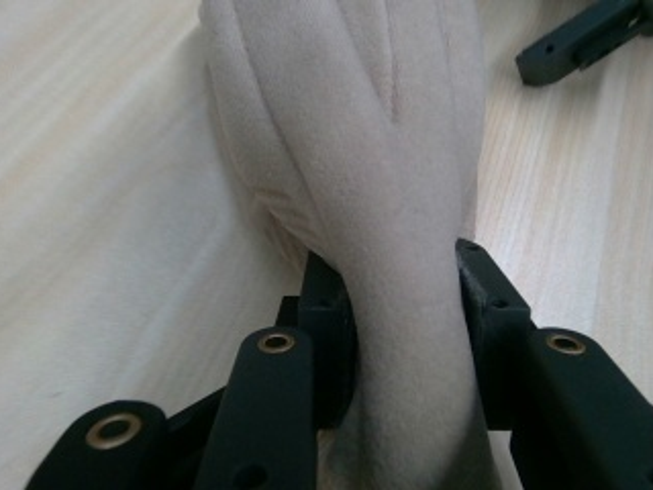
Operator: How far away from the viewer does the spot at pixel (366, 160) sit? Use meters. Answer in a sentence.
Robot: The spot at pixel (366, 160) sits 0.085 m from the camera.
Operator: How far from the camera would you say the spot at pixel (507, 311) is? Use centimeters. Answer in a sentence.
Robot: The range from the camera to the spot at pixel (507, 311) is 7.7 cm.
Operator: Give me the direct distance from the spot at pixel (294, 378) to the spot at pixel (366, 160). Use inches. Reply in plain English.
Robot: Straight-line distance, the spot at pixel (294, 378) to the spot at pixel (366, 160): 1.7 in.
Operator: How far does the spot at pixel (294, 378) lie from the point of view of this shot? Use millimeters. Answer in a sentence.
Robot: Along the camera's viewing axis, the spot at pixel (294, 378) is 65 mm out.
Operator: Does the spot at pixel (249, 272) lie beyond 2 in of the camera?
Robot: Yep
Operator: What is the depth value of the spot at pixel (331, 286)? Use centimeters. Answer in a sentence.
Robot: The spot at pixel (331, 286) is at a depth of 8.6 cm.
